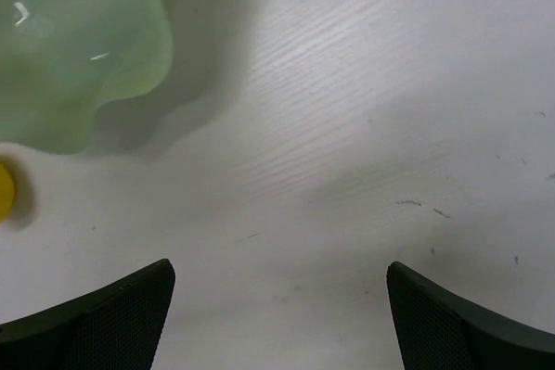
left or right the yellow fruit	left
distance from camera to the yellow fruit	30.4 cm
